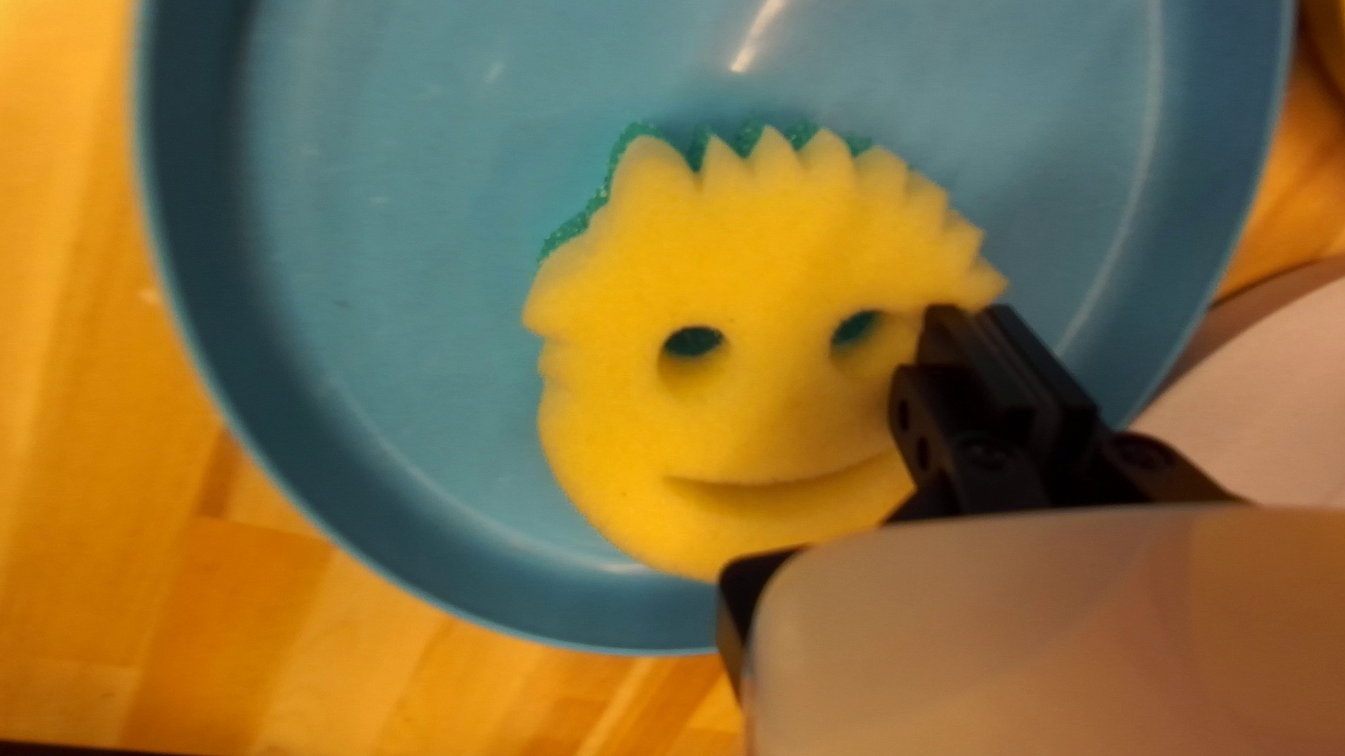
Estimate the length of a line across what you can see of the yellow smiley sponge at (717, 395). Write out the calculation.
Actual size ≈ 10.0 cm
Edges: (643, 562), (836, 134)
Size in the image = √((836 - 643)² + (562 - 134)²) = 470 px
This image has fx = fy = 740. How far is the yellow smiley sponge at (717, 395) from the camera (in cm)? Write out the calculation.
Depth = focal length × actual size / size in the image = 740 × 10.0 / 470 = 15.7 cm
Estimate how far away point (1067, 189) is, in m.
0.200
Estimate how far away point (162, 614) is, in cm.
19.9
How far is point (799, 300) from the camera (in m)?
0.145
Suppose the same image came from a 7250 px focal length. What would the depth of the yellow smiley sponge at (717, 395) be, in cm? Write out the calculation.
Depth = focal length × actual size / size in the image = 7250 × 10.0 / 470 = 154.3 cm
